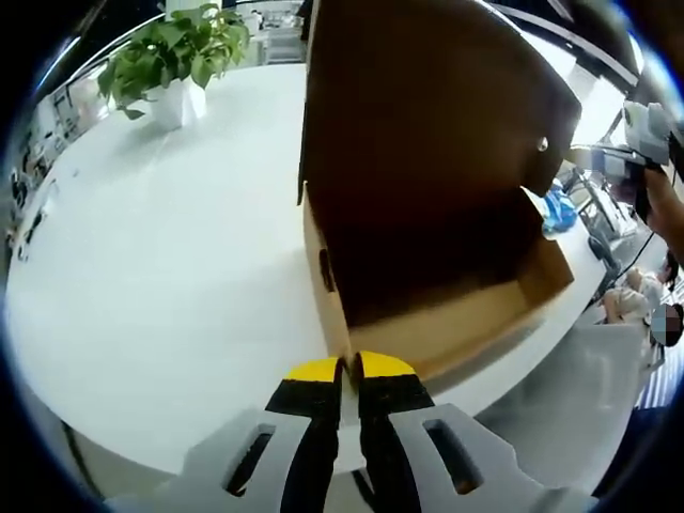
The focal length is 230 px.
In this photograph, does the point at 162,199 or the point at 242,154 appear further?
the point at 242,154

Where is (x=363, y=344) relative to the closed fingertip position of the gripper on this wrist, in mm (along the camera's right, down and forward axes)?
(14, 31, 68)

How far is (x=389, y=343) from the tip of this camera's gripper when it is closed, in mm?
88

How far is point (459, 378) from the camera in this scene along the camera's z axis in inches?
7.47

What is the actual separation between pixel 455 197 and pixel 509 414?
10.66 inches

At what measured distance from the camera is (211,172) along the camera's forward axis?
0.923 feet

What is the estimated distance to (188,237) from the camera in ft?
0.725

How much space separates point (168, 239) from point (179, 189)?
0.094 meters

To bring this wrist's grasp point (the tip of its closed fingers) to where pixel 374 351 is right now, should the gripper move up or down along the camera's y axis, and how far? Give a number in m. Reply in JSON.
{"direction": "down", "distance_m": 0.037}

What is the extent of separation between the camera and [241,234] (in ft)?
0.775

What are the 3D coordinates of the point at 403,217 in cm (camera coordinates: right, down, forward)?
(5.4, -3.8, 22.5)

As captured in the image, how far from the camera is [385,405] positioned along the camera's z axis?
6.3 centimetres

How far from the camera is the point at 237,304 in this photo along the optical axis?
7.72 inches

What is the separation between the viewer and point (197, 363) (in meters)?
0.157

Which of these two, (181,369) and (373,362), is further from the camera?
(181,369)

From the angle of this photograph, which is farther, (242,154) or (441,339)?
(242,154)

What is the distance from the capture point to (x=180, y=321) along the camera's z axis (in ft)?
0.566

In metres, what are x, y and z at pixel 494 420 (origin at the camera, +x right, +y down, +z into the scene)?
(0.164, 0.190, 0.165)

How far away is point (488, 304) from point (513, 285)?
0.062 m

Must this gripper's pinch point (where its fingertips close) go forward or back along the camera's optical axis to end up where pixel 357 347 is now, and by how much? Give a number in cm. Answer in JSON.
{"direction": "forward", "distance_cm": 6.6}

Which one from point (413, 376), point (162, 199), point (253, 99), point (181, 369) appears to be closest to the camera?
point (413, 376)

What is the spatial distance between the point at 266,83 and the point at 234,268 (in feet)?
2.092

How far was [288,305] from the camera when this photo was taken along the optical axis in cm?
20.6

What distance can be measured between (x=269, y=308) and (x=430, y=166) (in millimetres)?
192

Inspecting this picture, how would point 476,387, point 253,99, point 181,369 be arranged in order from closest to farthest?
point 181,369
point 476,387
point 253,99

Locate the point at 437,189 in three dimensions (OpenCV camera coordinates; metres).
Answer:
(0.084, -0.062, 0.201)

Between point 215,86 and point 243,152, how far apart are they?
0.537m
